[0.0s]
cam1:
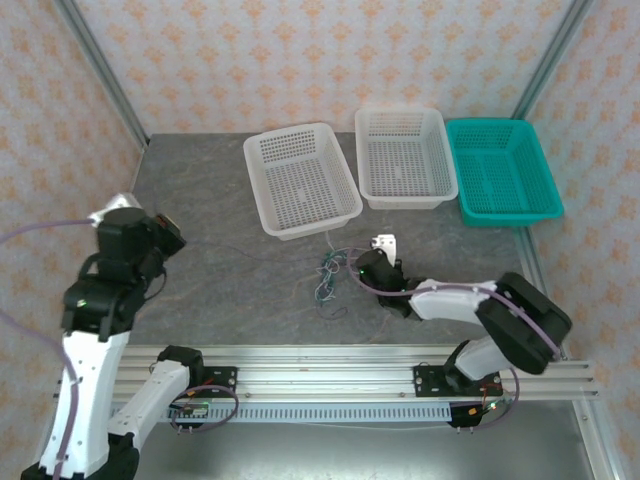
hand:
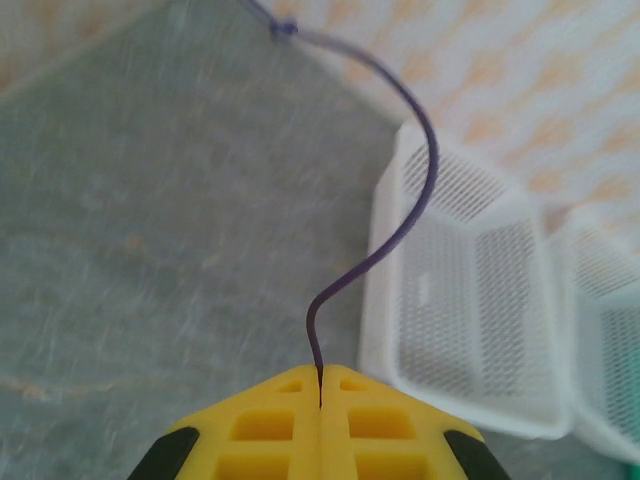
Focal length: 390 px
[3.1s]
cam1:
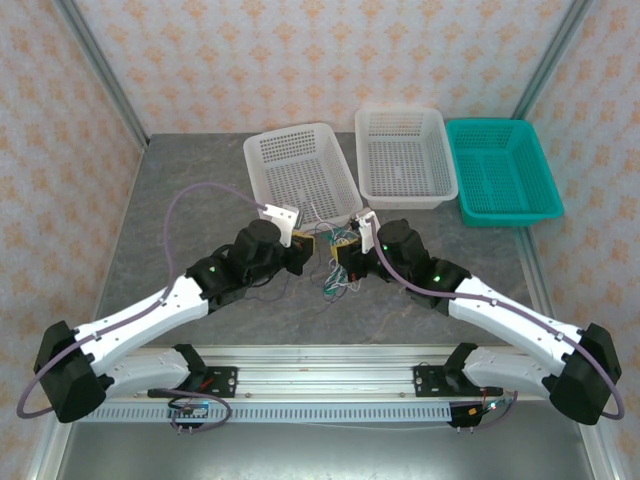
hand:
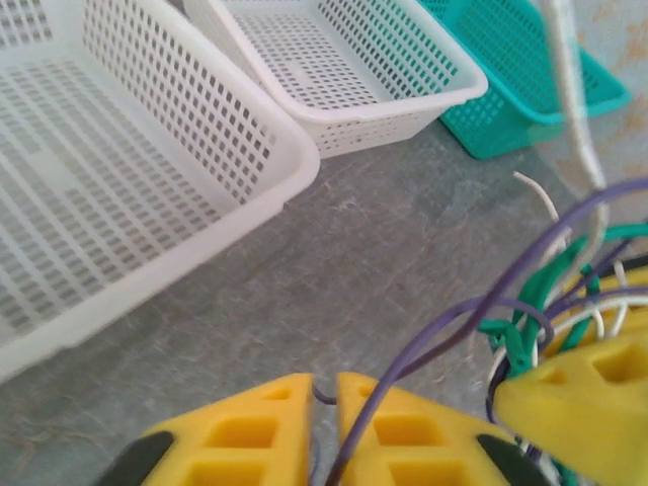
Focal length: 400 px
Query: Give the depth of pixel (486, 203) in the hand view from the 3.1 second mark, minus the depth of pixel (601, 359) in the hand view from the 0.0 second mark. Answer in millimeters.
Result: -194 mm.
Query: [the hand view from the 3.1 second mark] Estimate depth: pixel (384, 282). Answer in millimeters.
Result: ~378 mm.
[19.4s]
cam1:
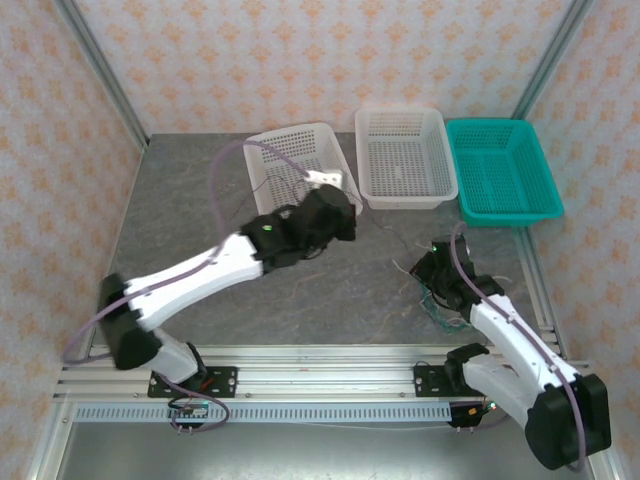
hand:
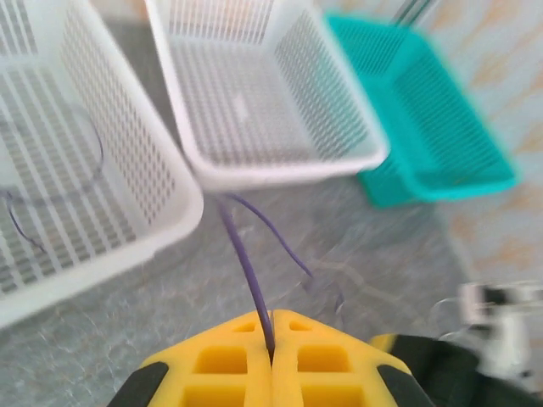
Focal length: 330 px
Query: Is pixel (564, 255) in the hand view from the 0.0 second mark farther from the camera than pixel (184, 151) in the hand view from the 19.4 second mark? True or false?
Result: True.
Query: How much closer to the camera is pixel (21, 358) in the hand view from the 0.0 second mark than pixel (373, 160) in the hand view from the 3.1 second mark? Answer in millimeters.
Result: 153 mm.
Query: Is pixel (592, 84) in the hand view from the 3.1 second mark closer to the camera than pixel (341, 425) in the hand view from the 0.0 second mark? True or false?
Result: False.
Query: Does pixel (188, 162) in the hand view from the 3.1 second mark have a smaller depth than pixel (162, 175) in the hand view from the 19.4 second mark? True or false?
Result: False.
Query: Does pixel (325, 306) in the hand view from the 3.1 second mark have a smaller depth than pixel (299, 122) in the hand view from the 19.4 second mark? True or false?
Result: True.
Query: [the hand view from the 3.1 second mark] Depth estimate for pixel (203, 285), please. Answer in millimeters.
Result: ~322 mm.
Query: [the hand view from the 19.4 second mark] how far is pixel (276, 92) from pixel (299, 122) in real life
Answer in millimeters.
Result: ~66 mm.
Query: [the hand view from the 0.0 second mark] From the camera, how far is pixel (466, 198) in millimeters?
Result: ~598 mm.
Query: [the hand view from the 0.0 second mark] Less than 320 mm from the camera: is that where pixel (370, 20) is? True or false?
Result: False.
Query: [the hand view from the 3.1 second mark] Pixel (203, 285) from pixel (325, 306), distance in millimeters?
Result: ~104 mm.
